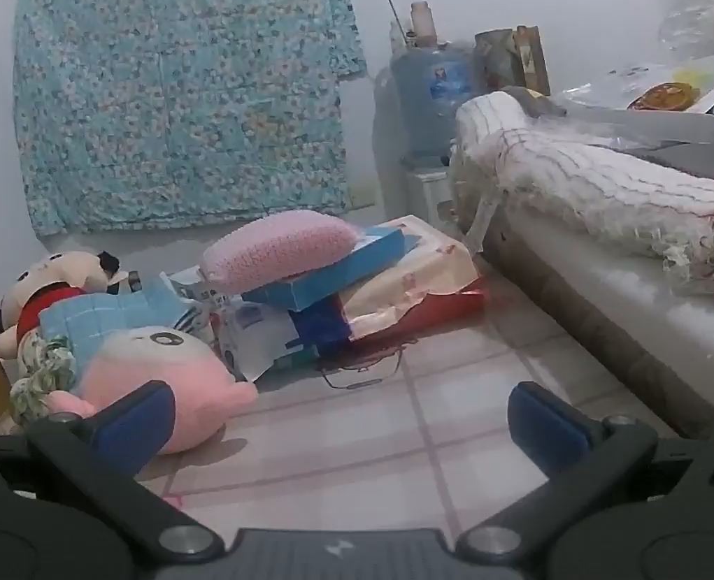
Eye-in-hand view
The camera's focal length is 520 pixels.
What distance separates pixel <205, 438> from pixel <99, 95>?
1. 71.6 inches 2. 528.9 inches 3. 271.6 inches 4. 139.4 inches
1
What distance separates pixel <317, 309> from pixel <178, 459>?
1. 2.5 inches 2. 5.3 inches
2
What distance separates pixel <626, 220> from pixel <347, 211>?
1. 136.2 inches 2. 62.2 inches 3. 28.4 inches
2
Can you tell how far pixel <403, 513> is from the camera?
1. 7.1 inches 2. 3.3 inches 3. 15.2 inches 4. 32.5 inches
1
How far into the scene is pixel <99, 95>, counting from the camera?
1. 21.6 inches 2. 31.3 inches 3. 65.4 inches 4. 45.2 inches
3
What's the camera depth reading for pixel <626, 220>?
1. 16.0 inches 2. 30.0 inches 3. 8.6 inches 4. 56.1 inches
3
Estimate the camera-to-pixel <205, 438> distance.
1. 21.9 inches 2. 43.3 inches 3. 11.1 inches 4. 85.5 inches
3
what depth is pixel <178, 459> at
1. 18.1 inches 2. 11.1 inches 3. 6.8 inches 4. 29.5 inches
2
